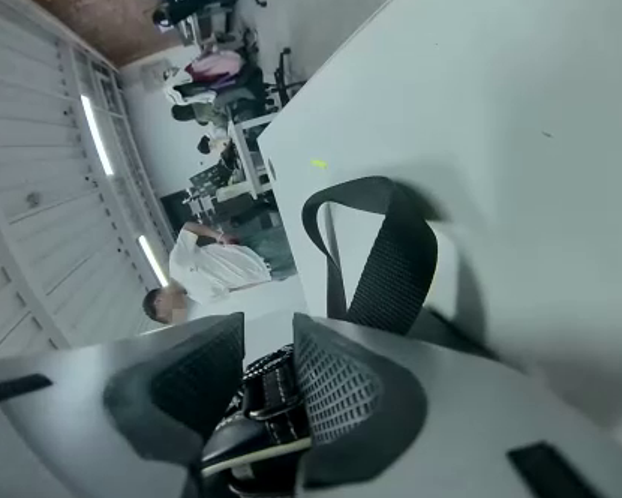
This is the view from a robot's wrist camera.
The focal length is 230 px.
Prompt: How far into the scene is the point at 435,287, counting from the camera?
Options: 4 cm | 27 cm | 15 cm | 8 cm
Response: 15 cm

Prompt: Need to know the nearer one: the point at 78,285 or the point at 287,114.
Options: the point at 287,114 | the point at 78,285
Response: the point at 287,114

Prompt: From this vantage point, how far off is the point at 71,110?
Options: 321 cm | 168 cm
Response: 168 cm

